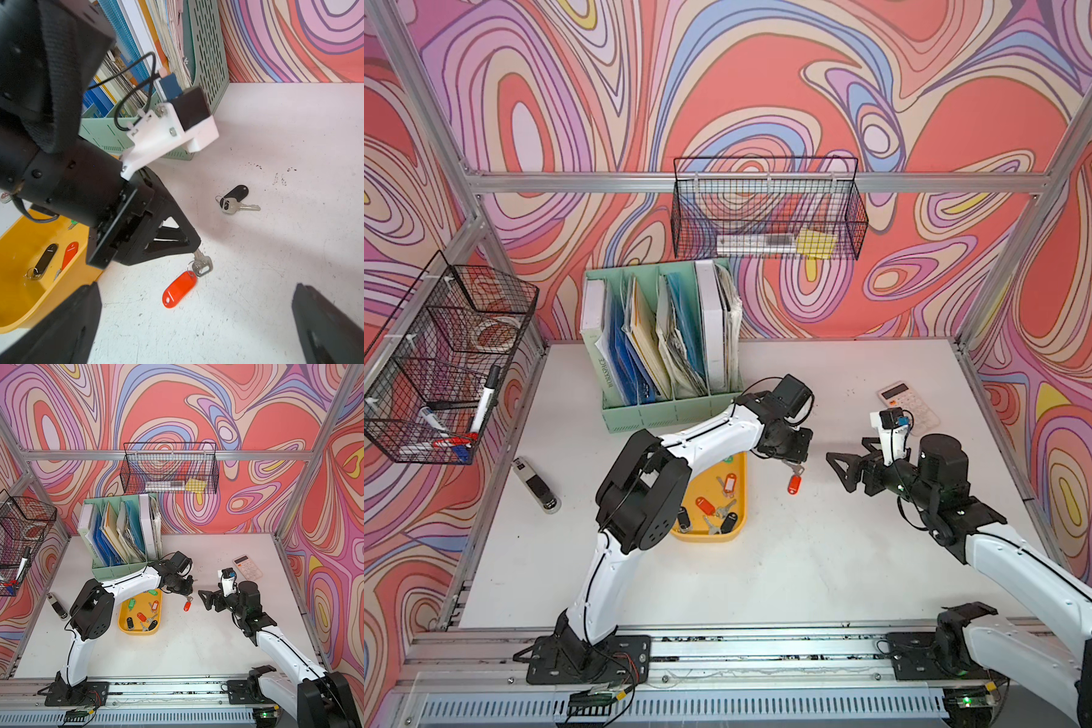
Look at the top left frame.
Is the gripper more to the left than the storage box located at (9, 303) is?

No.

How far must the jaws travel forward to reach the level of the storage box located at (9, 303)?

11.6 centimeters more.

